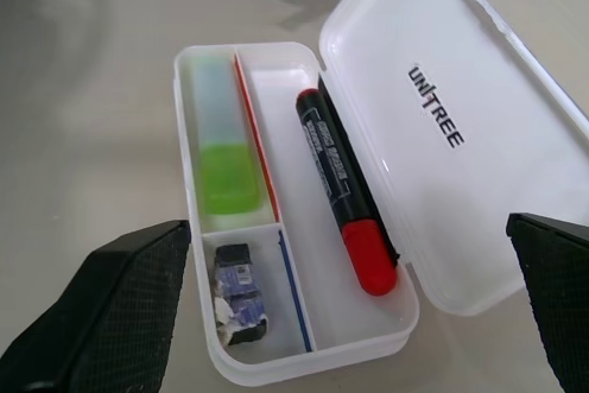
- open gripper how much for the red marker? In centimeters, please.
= 1.9
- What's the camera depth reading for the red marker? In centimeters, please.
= 22.5
